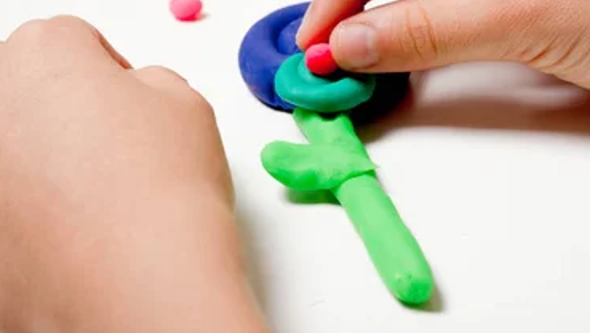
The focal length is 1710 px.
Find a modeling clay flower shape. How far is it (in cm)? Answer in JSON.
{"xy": [333, 144], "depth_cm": 48.4}
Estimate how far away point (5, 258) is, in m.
0.434
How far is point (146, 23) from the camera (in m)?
0.561
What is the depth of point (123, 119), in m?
0.449
